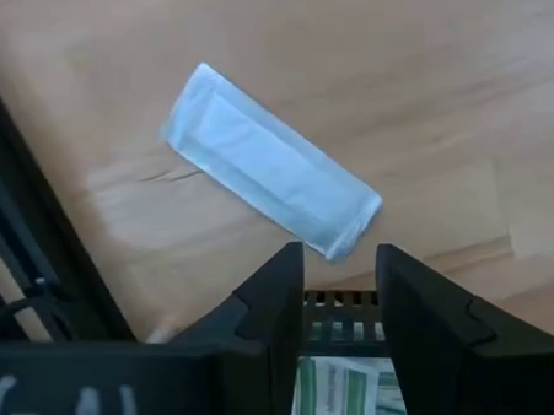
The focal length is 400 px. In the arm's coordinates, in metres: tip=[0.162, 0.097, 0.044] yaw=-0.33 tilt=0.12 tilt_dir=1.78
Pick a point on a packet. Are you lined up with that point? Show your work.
Packet: at (270, 177)
Going straight down, the gripper lands at: (342, 210)
Gap right in the picture: about -0.029 m
Gap up in the picture: about 0.013 m
Picture right, in the arm's axes = (cos(yaw), sin(yaw)) = (cos(-0.33), sin(-0.33)) = (0.946, -0.324)
Picture up, in the arm's axes = (-sin(yaw), cos(yaw)) = (0.324, 0.946)
Move = gap right * picture right + gap up * picture up = -0.029 * (0.946, -0.324) + 0.013 * (0.324, 0.946) = (-0.023, 0.022) m
Goal = tip + move = (0.162, 0.097) + (-0.023, 0.022) = (0.139, 0.119) m
Distance to move = sqrt((-0.023)^2 + 0.022^2) = 0.032 m
Lined up (within 0.02 m)? 0.032 >= 0.02, so no
